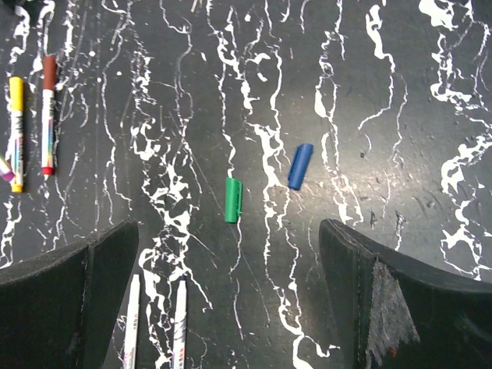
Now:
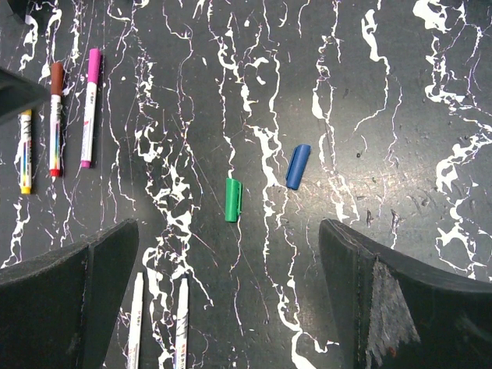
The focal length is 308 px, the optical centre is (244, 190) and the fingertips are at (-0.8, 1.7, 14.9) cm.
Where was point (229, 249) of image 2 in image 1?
[229, 250]
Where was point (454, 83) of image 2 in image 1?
[460, 82]
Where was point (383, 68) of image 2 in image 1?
[388, 65]
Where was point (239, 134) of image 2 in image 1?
[240, 132]
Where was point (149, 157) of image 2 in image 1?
[146, 156]
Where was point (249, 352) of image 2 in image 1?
[249, 356]
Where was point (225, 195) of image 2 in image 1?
[225, 195]
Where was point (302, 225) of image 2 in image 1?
[304, 227]
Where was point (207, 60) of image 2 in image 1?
[206, 55]
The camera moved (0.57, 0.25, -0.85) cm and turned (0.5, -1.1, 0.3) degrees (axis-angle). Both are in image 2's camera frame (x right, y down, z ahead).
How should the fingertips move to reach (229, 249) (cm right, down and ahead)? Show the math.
In image 1: (229, 250)
Lens distortion: small
Without the rotation = (229, 250) rotated by (-0.5, 1.1, -0.3) degrees = (235, 253)
Disparity in x = 235 - 229 = 6 px, too small to triangulate
Estimated depth: about 29.8 cm
Right of the camera = (x - centre x) * depth / focal length = (229 - 244) * 29.8 / 308 = -1.5 cm
Down from the camera = (y - centre y) * depth / focal length = (249 - 190) * 29.8 / 308 = 5.7 cm
From the fingertips = (right, down, depth) - fingertips = (-1.5, 5.7, 29.8) - (-0.8, 1.7, 14.9) = (-0.7, 4.0, 14.9) cm
Between the fingers? no
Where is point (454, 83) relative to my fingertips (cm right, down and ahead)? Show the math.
In image 1: (460, 82)
Lens distortion: small
Without the rotation = (460, 82) rotated by (-0.5, 1.1, -0.3) degrees = (468, 82)
Disparity in x = 468 - 454 = 14 px
Pixels from centre = 468 - 244 = 224 px
Depth = (focal length * move right - pixels from centre * move ahead) / disparity = (308 * 0.57 - 224 * (-0.85)) / 14 = (175.56 - (-190.4)) / 14 = 365.96 / 14 = 26.1 cm
Right of the camera: about 18.0 cm
Down from the camera: about -9.1 cm
From the fingertips = (right, down, depth) - fingertips = (18.0, -9.1, 26.1) - (-0.8, 1.7, 14.9) = (18.8, -10.8, 11.2) cm
Between the fingers? no
